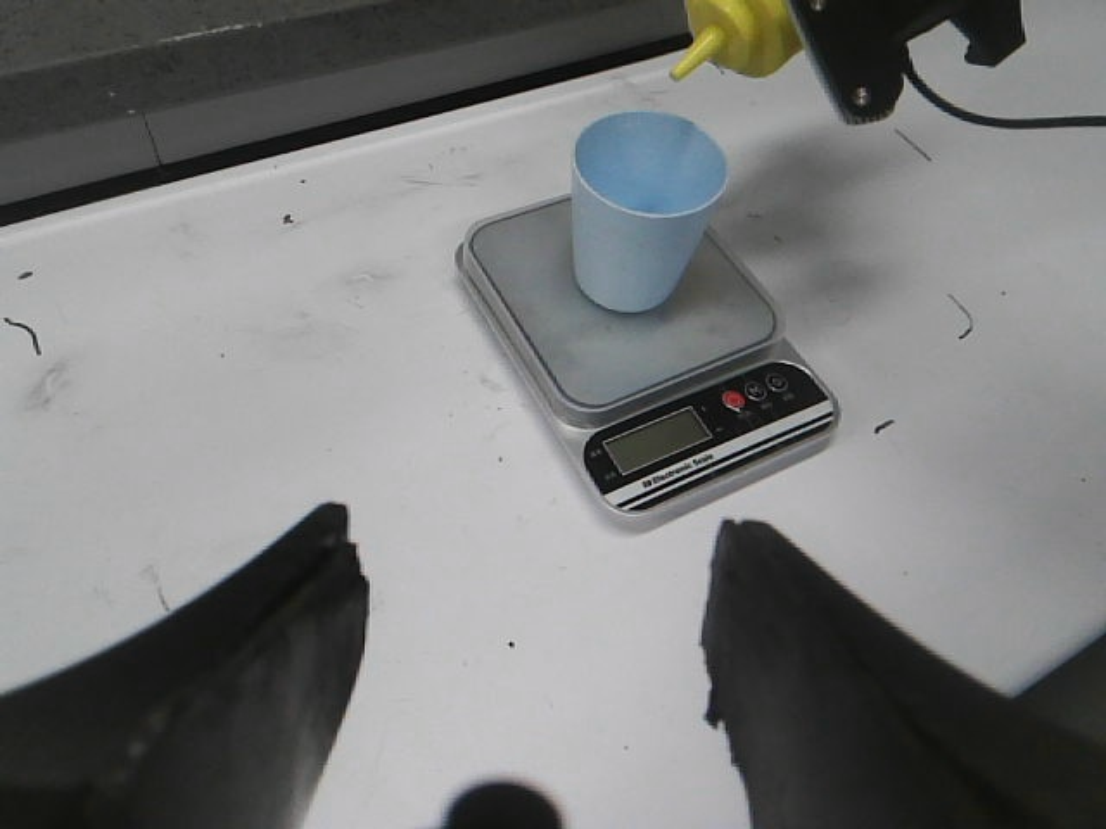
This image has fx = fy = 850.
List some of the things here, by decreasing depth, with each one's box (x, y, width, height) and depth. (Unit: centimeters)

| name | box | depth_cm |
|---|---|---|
| light blue cup | [572, 111, 156, 202] | 45.1 |
| digital kitchen scale | [458, 197, 380, 328] | 44.0 |

